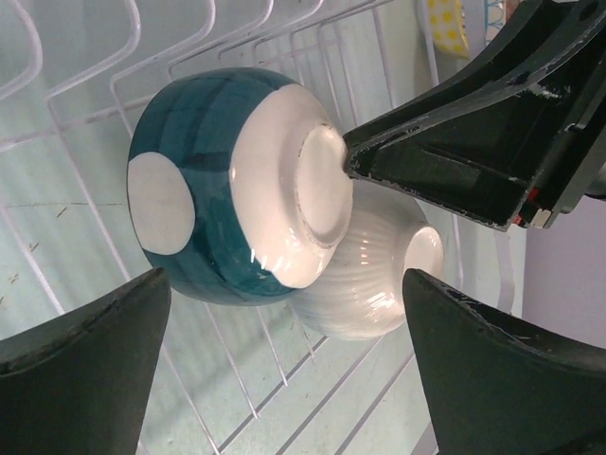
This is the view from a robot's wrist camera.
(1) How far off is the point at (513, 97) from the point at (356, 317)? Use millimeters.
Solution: 146 mm
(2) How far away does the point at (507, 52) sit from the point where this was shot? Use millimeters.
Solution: 205 mm
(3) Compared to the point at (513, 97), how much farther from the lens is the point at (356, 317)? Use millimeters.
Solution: 74 mm
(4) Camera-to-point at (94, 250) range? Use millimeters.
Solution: 195 mm
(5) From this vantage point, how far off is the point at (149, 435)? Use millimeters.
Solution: 221 mm
